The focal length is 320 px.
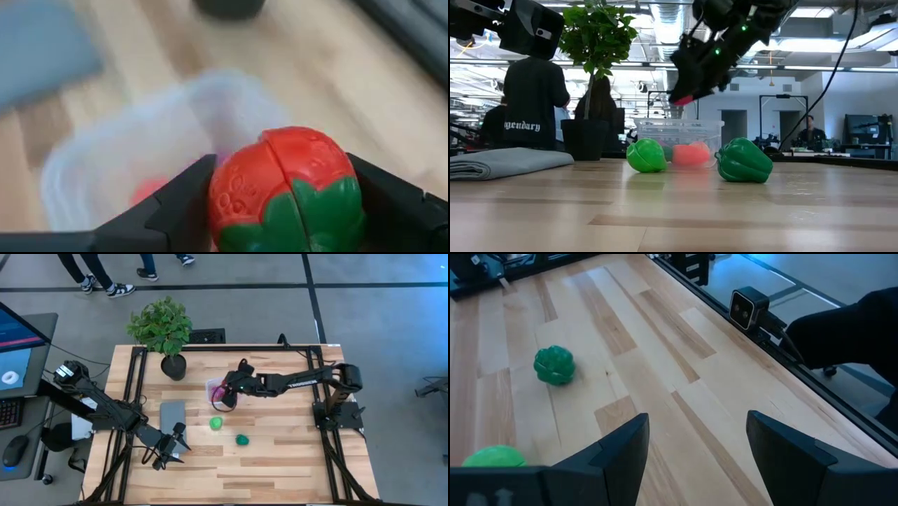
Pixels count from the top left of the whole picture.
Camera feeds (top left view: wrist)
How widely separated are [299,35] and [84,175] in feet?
0.842

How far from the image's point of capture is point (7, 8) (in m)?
0.300

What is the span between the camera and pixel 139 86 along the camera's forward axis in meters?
0.289

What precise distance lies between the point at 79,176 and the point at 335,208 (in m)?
0.128

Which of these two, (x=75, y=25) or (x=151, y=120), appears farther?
(x=75, y=25)

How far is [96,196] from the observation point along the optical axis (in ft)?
0.573

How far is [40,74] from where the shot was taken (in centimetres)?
27.4

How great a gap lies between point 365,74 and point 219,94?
189mm

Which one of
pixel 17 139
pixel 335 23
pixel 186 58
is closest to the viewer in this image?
pixel 17 139

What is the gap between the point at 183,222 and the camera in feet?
0.239

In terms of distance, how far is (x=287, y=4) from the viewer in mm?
356

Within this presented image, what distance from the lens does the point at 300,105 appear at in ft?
0.935

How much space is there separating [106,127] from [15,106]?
15.5 centimetres

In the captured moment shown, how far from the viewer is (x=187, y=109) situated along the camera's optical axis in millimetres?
189

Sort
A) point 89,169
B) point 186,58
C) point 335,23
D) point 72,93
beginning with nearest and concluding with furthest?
point 89,169 < point 72,93 < point 186,58 < point 335,23

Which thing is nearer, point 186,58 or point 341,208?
point 341,208

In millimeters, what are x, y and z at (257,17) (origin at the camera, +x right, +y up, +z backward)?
(37, 121, -343)

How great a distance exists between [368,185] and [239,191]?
0.113 ft

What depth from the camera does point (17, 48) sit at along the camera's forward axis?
0.928ft

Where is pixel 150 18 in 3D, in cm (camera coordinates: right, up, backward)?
(-7.7, 11.3, -33.4)

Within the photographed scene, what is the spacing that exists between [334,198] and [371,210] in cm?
1.4

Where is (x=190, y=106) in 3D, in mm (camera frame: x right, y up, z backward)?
(-19, 12, -189)

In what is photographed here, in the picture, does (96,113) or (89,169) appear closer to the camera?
(89,169)
